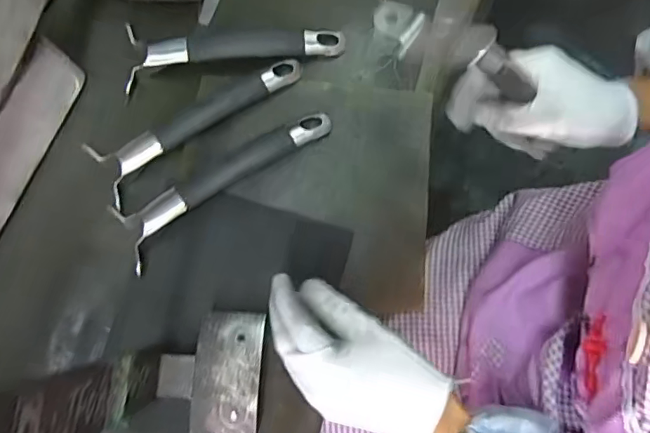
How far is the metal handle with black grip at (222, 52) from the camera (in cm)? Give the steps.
Opposite edges: (127, 38), (346, 43)
Physical size ≈ 21.1 cm
Size in the image = √((346 − 127)² + (43 − 38)²) = 219 px
Focal length ≈ 520 px
Distance from the camera = focal length × physical size / size in the image = 520 × 21.1 / 219 = 50.1 cm
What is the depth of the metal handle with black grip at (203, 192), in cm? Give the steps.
Opposite edges: (135, 260), (328, 116)
Physical size ≈ 21.7 cm
Size in the image = √((328 − 135)² + (260 − 116)²) = 241 px
Distance from the camera = focal length × physical size / size in the image = 520 × 21.7 / 241 = 46.8 cm
